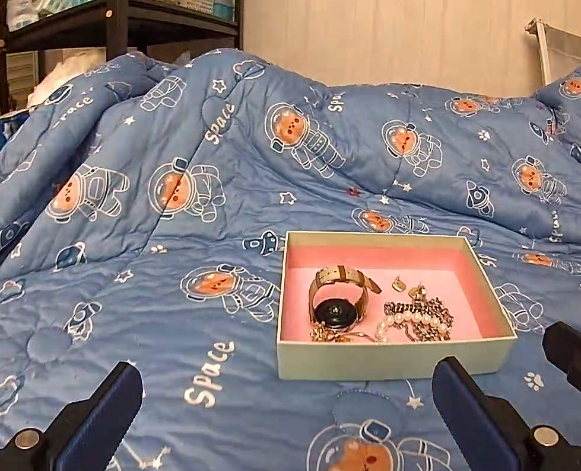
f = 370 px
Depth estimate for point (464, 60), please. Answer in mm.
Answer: 1164 millimeters.
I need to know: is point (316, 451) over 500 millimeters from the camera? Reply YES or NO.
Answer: NO.
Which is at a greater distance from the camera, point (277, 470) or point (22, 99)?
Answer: Point (22, 99).
